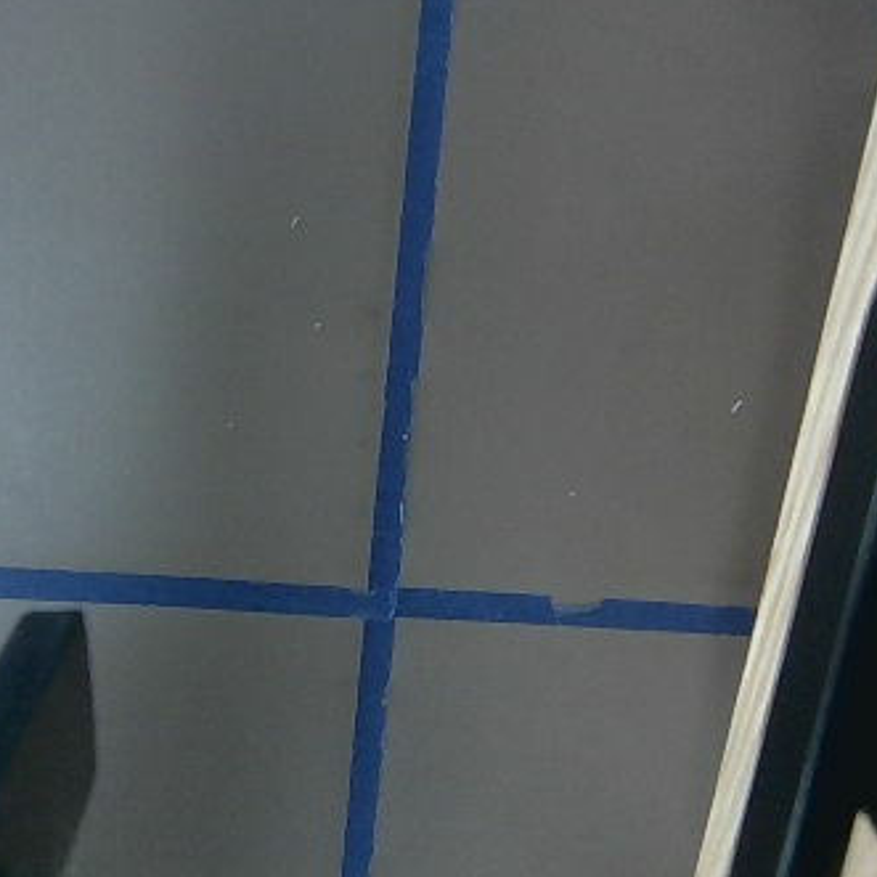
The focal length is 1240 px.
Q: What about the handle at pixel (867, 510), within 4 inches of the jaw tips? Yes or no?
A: yes
